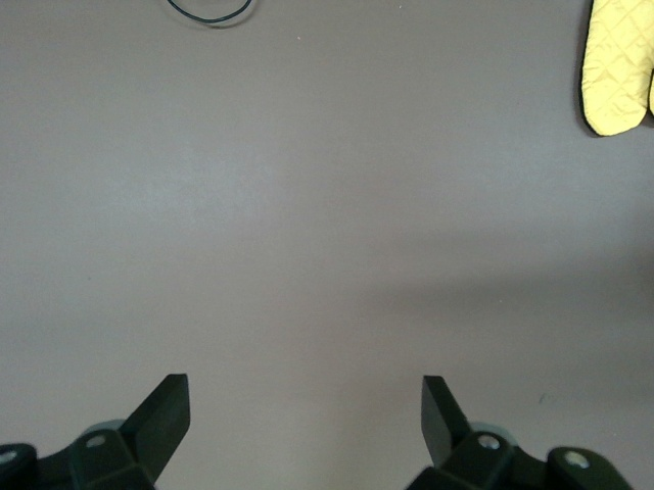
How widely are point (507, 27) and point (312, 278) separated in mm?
475

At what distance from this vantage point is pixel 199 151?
59.6 cm

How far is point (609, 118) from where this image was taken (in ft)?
1.92

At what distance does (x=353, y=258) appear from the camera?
614mm

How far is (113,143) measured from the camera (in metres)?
0.59

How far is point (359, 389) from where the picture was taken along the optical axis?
636 millimetres

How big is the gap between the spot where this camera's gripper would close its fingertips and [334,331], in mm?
467

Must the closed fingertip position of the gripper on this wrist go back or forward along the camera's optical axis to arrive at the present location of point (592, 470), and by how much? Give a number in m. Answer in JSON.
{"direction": "back", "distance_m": 0.072}

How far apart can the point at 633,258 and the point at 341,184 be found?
1.556ft

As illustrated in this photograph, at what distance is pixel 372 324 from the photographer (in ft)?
2.05

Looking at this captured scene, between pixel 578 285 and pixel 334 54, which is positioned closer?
pixel 334 54

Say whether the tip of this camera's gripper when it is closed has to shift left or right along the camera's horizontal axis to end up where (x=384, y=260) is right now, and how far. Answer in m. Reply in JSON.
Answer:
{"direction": "right", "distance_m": 0.095}

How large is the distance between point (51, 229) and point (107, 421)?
320mm

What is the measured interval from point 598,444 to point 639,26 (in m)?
0.65

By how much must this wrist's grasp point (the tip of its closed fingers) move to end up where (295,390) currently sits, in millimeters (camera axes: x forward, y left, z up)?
(471, 45, -165)

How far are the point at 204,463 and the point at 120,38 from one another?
0.68 metres

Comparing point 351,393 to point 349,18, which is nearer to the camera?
point 349,18

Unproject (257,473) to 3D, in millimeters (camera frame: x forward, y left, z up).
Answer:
(650, 121, -370)

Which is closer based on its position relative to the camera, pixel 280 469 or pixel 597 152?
pixel 597 152

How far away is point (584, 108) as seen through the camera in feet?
1.92

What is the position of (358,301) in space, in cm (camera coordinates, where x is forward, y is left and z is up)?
(62.1, -4.4, -8.2)

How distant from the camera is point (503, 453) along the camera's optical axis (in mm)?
100

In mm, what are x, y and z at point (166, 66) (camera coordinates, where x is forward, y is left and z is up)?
(583, 244, 271)

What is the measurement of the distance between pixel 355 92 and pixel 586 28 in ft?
1.17

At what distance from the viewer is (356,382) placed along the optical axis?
25.00 inches
